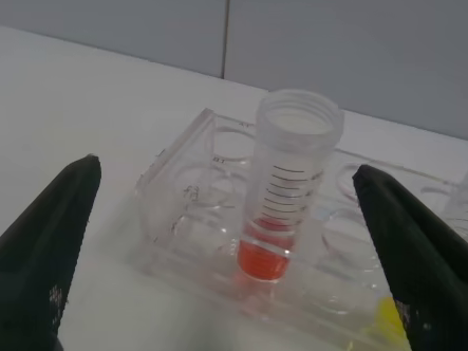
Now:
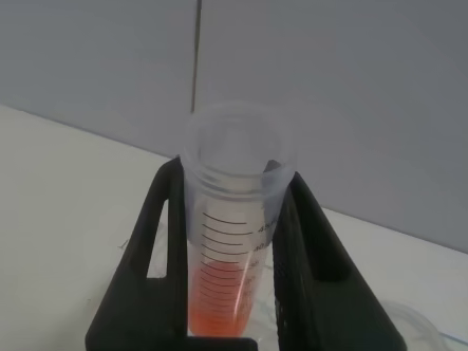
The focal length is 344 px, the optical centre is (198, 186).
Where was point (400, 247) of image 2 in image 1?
[456, 151]
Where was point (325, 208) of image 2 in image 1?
[370, 115]
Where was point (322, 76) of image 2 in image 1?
out of view
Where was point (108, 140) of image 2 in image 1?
[128, 57]
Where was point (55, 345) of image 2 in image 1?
[93, 243]
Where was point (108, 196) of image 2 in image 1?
[133, 108]
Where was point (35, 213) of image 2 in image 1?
[58, 125]
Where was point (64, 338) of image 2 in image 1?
[102, 238]
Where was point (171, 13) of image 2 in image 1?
out of view
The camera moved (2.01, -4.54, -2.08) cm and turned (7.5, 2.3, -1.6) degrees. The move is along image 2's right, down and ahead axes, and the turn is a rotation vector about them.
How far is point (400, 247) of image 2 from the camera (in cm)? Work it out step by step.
Same point in image 1: (456, 151)
Lens distortion: small
Corrected for the turn = (456, 151) rotated by (-7.5, -2.3, 1.6) degrees = (434, 203)
Parallax in y = 203 - 247 = -44 px
Pixels from centre = 203 - 186 = 17 px
Depth = (focal length × move down - pixels from centre × move ahead) / parallax = (344 × (-4.54) - 17 × (-2.08)) / (-44) = (-1561.76 - (-35.36)) / (-44) = -1526.4 / (-44) = 34.7 cm
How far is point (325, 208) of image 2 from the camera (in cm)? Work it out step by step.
Same point in image 1: (370, 115)
Lens distortion: small
Corrected for the turn = (370, 115) rotated by (-7.5, -2.3, 1.6) degrees = (352, 166)
Parallax in y = 166 - 208 = -42 px
Pixels from centre = 166 - 186 = -20 px
Depth = (focal length × move down - pixels from centre × move ahead) / parallax = (344 × (-4.54) - (-20) × (-2.08)) / (-42) = (-1561.76 - 41.6) / (-42) = -1603.36 / (-42) = 38.2 cm
